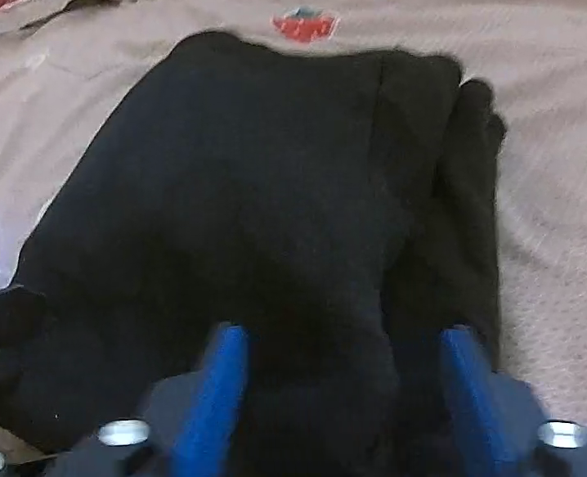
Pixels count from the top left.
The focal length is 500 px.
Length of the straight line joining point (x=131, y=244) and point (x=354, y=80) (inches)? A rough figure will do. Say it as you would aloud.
five inches

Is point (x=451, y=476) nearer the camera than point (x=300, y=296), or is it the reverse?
point (x=451, y=476)

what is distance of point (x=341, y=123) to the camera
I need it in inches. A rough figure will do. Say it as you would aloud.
eight inches

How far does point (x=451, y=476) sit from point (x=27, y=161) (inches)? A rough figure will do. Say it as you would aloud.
fourteen inches

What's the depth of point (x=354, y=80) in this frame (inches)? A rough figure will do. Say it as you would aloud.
nine inches

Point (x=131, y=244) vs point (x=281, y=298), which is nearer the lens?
point (x=281, y=298)

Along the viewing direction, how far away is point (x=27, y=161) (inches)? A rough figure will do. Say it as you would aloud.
thirteen inches

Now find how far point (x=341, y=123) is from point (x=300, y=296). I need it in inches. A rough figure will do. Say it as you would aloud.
four inches

